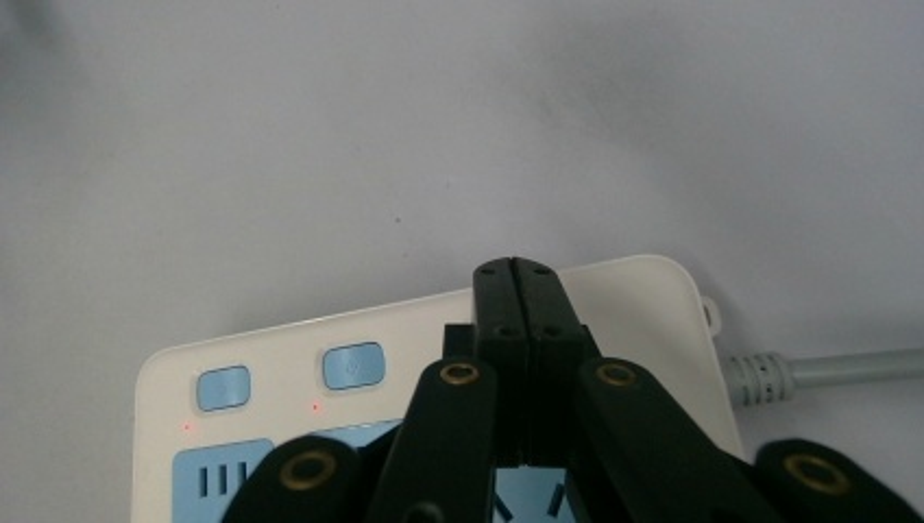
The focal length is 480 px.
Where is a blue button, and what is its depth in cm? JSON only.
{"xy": [354, 365], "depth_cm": 13.1}
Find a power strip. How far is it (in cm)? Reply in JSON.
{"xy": [236, 393], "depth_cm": 13.8}
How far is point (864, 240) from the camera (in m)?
0.13
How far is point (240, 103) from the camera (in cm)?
20.0
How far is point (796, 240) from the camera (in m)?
0.14
